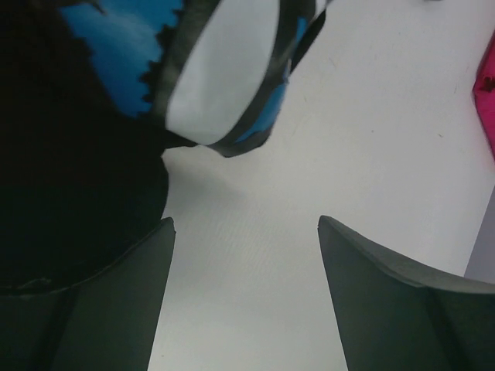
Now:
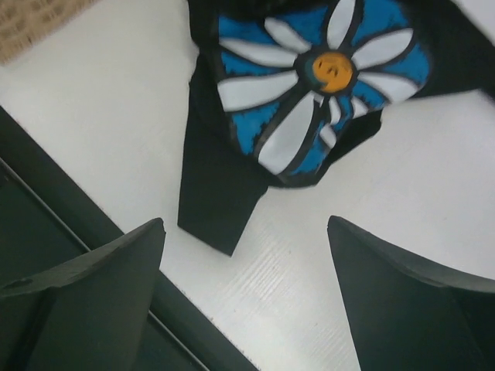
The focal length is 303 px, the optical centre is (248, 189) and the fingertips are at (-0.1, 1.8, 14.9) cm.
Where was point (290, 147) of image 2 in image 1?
[238, 89]
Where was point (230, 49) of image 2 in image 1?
out of view
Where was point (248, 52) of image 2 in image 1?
out of view
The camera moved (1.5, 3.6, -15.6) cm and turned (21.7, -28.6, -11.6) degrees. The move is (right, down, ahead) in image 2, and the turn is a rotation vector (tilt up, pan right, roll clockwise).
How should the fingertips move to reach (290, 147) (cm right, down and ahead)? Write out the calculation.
Same point in image 1: (238, 89)
Lens distortion: small
Corrected for the turn = (238, 89) rotated by (-21.7, 28.6, 11.6) degrees = (408, 221)
Shift in x = 408 − 290 = 118 px
Pixels from centre = 408 − 248 = 160 px
Depth = (focal length × move right − pixels from centre × move ahead) ÷ shift = (303 × 1.5 − 160 × (-15.6)) ÷ 118 = (454.5 − (-2496)) ÷ 118 = 2950.5 ÷ 118 = 25.0 cm
Right of the camera = (x − centre x) × depth ÷ focal length = (290 − 248) × 25.0 ÷ 303 = 3.5 cm
Down from the camera = (y − centre y) × depth ÷ focal length = (147 − 189) × 25.0 ÷ 303 = -3.5 cm
From the fingertips = (right, down, depth) − fingertips = (3.5, -3.5, 25.0) − (-0.1, 1.8, 14.9) = (3.6, -5.3, 10.1) cm
Between the fingers? no
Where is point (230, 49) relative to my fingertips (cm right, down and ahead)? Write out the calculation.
Same point in image 1: out of view, so can't triangulate
Depth ≈ 26.4 cm
Right of the camera = (x − centre x) × depth ÷ focal length = (230 − 248) × 26.4 ÷ 303 = -1.6 cm
Down from the camera = (y − centre y) × depth ÷ focal length = (49 − 189) × 26.4 ÷ 303 = -12.2 cm
From the fingertips = (right, down, depth) − fingertips = (-1.6, -12.2, 26.4) − (-0.1, 1.8, 14.9) = (-1.5, -14.0, 11.5) cm
Between the fingers? no
